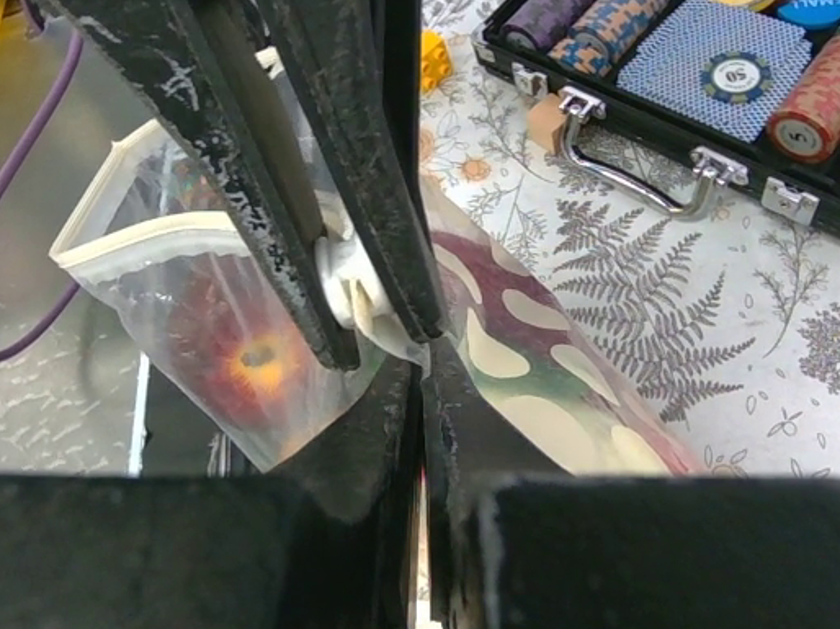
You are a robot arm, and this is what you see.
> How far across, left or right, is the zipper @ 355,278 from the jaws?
Probably 0.010 metres to the left.
